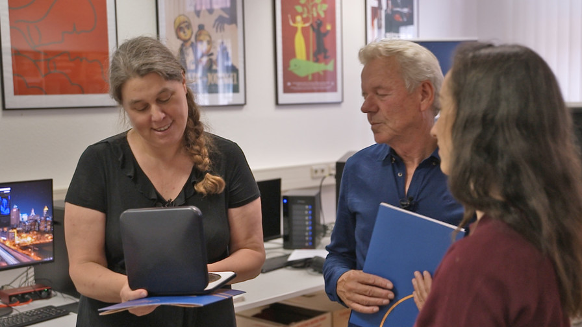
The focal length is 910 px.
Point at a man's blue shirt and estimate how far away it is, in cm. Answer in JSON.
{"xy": [366, 200], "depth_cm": 235.5}
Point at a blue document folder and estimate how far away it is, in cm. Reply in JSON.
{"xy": [173, 300], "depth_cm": 199.6}
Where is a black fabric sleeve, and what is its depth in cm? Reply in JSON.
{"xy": [89, 181], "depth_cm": 229.0}
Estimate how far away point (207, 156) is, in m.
2.387
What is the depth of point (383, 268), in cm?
217.0
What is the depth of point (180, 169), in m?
2.385
